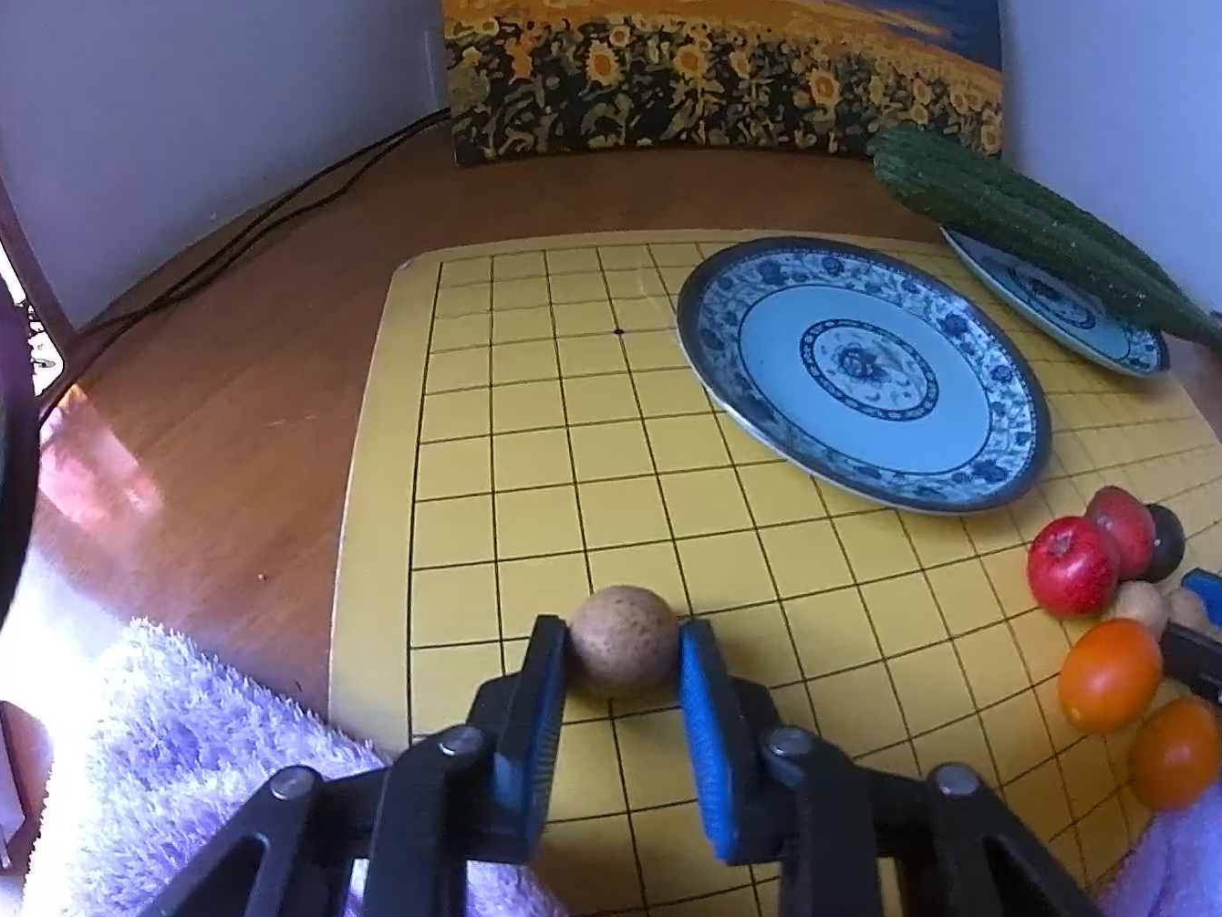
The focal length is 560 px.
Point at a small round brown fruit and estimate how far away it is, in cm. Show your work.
Location: (622, 631)
Endpoints: (615, 586), (634, 693)
Apparent span = sqrt((634 - 615)^2 + (693 - 586)^2) = 109 px
Actual span: about 2.3 cm
Depth = focal length * actual span / apparent span = 560 * 2.3 / 109 = 11.8 cm
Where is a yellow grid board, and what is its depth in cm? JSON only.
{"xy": [536, 458], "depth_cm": 16.4}
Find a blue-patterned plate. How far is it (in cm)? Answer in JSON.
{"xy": [840, 355], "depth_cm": 19.2}
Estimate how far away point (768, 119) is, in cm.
33.5
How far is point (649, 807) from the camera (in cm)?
10.8
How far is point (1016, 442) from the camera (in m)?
0.164
